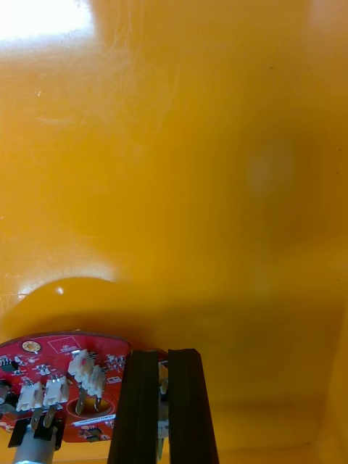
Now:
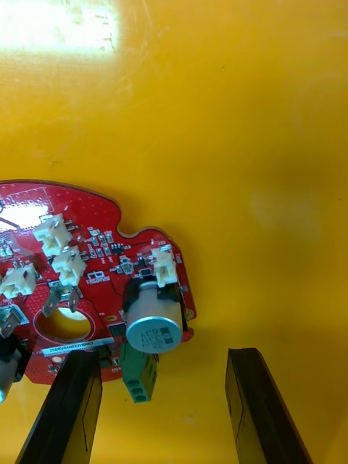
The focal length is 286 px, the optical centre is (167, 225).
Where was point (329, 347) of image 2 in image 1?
[311, 256]
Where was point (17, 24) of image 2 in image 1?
out of view
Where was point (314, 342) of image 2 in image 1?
[293, 253]
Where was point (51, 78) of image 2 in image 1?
out of view
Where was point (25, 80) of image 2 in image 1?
out of view
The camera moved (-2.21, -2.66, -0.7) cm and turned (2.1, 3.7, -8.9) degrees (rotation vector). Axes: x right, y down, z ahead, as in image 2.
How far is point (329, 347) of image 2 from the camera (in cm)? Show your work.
Match in image 1: (311, 256)
Lens distortion: small
With the camera's turn undone = (311, 256) rotated by (-2.1, -3.7, 8.9) degrees = (282, 286)
Parallax in y = 286 - 347 = -61 px
Pixels from centre = 286 - 225 = 61 px
Depth = (focal length * move down - pixels from centre * move ahead) / parallax = (286 * (-2.66) - 61 * (-0.7)) / (-61) = (-760.76 - (-42.7)) / (-61) = -718.06 / (-61) = 11.8 cm
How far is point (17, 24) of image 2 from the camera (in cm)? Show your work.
Match in image 1: out of view, so can't triangulate
Depth ~ 7.3 cm
